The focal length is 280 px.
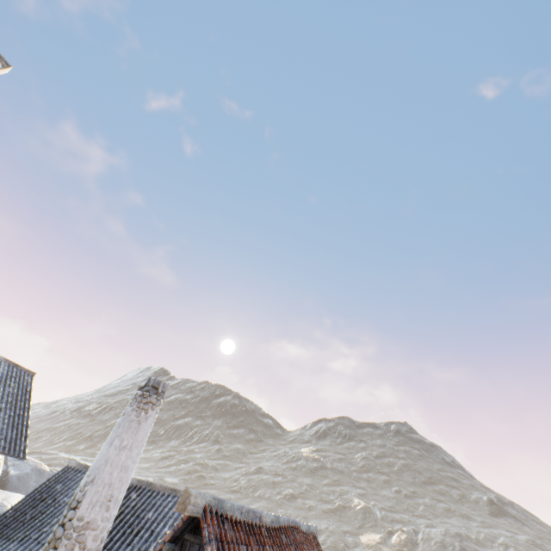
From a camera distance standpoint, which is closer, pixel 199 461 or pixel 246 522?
pixel 246 522

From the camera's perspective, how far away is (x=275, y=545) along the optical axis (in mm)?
6418

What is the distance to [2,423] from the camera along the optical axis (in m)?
10.2

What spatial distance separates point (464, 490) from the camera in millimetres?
71125

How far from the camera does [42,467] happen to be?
28594 mm

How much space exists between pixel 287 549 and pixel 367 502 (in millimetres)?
63795

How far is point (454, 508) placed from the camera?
5906 cm

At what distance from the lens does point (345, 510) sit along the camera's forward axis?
5053 centimetres

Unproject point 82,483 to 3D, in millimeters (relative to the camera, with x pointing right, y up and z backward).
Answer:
(-4012, -4316, -5719)

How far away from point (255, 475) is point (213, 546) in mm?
69925

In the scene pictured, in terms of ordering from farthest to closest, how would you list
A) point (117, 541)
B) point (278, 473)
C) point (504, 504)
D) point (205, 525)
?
point (504, 504), point (278, 473), point (117, 541), point (205, 525)

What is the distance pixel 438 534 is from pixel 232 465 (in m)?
45.0

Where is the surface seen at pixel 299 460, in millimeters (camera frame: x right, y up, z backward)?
(6252, -48765, -72750)

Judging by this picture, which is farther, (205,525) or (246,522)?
(246,522)

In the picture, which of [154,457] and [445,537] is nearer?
[445,537]

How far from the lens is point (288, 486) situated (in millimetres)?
57219

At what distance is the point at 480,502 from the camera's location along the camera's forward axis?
64.8 metres

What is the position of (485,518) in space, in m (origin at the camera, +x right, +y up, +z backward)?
(43.78, -50.79, -57.53)

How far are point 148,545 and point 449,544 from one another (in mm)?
56274

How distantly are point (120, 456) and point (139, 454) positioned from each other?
1.55 ft

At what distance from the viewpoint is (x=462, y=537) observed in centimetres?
4328

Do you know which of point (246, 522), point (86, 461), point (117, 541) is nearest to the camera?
point (246, 522)

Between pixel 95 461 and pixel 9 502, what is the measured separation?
2707 centimetres
